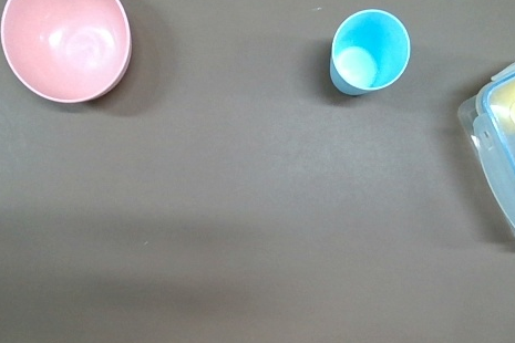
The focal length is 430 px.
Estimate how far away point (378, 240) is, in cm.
52.3
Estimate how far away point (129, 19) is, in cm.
49.2
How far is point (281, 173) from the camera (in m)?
0.51
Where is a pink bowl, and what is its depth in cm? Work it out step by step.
Position in the image: (65, 32)
Endpoints: (1, 34), (130, 34)
Span in pixels = 130 - 1 = 129 px
Physical span: about 13.2 cm
Distance from the camera = focal length * physical span / span in pixels = 430 * 13.2 / 129 = 44.0 cm
